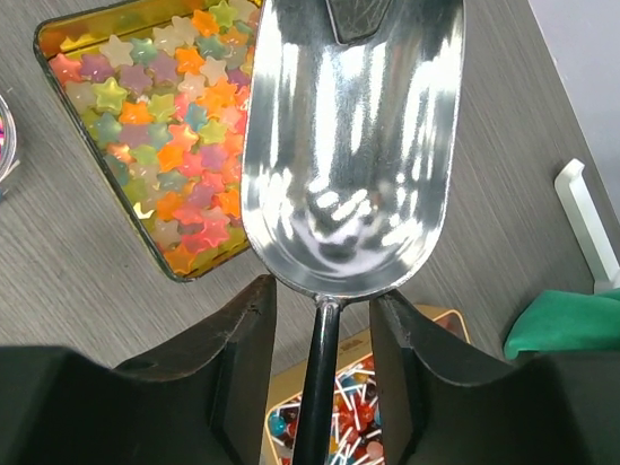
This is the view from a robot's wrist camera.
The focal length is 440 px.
Please tell me whether the shiny metal scoop at (351, 136) or the candies at (160, 136) is farther from the camera.

the candies

Depth to the spot at pixel (110, 72), please. (in millimeters) Roughly is fine. Spell it out.

three hundred six millimetres

I want the one farther from the camera, the spot at pixel (468, 222) or the spot at pixel (168, 242).

the spot at pixel (468, 222)

What depth would a depth sensor at the camera report for the spot at pixel (452, 236) (millimeters)? Roughly is fine. Spell it out.

four hundred forty-two millimetres

For the log: distance between the shiny metal scoop at (351, 136) and the spot at pixel (468, 222) (millimeters)? Roughly is fine. Spell it out.

three hundred fifty-six millimetres

Find the distance between the spot at pixel (559, 35) and the camera. (in millimeters) Roughly is fine. Spell it out.

five hundred eight millimetres

Which is the closer of the two, the spot at pixel (595, 248) or the spot at pixel (55, 186)?

the spot at pixel (55, 186)

